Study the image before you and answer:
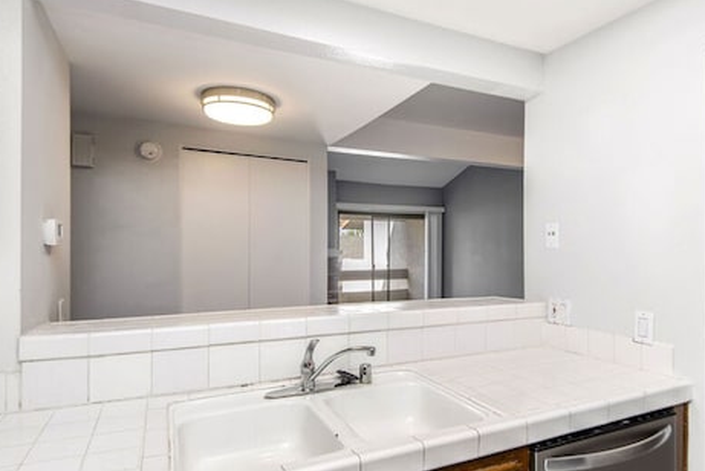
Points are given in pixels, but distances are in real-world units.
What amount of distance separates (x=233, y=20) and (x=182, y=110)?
159 centimetres

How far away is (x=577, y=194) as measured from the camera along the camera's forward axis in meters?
1.86

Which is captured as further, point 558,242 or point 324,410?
point 558,242

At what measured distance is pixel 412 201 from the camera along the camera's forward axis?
20.6ft

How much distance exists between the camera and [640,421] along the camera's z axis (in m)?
1.36

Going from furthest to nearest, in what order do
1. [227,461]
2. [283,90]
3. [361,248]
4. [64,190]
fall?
[361,248]
[283,90]
[64,190]
[227,461]

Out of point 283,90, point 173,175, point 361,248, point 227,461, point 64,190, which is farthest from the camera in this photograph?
point 361,248

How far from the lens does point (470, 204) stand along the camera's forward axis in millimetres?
5917

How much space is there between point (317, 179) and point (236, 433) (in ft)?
8.88

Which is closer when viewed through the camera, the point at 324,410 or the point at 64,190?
the point at 324,410

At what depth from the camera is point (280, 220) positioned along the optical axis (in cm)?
367

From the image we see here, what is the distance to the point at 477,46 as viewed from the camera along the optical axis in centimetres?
190

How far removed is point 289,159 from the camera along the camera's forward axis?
3718mm

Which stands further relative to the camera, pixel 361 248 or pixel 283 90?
pixel 361 248

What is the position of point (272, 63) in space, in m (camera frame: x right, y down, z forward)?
(-0.37, -0.81, 2.10)

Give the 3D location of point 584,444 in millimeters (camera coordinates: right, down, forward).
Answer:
(687, 615, 1248)

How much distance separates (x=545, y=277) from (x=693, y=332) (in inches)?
25.9

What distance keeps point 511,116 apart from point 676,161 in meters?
2.10

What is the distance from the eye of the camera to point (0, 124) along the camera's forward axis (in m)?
1.26

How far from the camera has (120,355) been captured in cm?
138

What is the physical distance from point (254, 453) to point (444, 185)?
18.0 ft

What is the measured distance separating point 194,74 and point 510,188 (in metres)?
4.06

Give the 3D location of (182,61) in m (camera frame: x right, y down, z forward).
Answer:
(-0.78, -0.81, 2.10)
